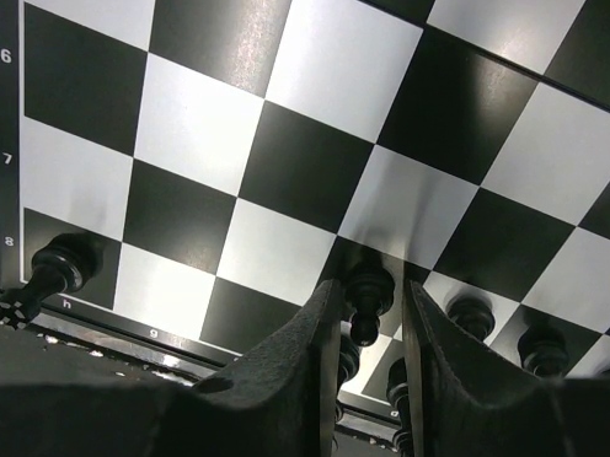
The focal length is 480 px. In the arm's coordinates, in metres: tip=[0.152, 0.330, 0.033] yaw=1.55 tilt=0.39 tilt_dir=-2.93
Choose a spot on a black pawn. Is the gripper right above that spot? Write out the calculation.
Black pawn: at (369, 283)
Spot straight below the gripper: (369, 292)
Error right in the image ≈ 0.000 m
Error up in the image ≈ 0.004 m
Image right, in the arm's axes = (cos(yaw), sin(yaw)) = (cos(1.55), sin(1.55)) = (0.021, 1.000)
Image up, in the arm's axes = (-sin(yaw), cos(yaw)) = (-1.000, 0.021)
Move = error right × image right + error up × image up = 0.000 × (0.021, 1.000) + 0.004 × (-1.000, 0.021) = (-0.004, 0.000) m
Target = tip + move = (0.152, 0.330) + (-0.004, 0.000) = (0.148, 0.330) m
Distance to move = √((-0.004)² + 0.000²) = 0.004 m
Lined up (within 0.02 m)? 0.004 < 0.02, so yes
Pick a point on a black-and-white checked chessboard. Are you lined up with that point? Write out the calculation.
Black-and-white checked chessboard: at (530, 119)
Spot straight below the gripper: (369, 292)
Error right in the image ≈ 0.042 m
Error up in the image ≈ 0.054 m
Image right, in the arm's axes = (cos(yaw), sin(yaw)) = (cos(1.55), sin(1.55)) = (0.021, 1.000)
Image up, in the arm's axes = (-sin(yaw), cos(yaw)) = (-1.000, 0.021)
Move = error right × image right + error up × image up = 0.042 × (0.021, 1.000) + 0.054 × (-1.000, 0.021) = (-0.053, 0.043) m
Target = tip + move = (0.152, 0.330) + (-0.053, 0.043) = (0.099, 0.373) m
Distance to move = √((-0.053)² + 0.043²) = 0.068 m
Lined up (within 0.02 m)? 0.068 ≥ 0.02, so no
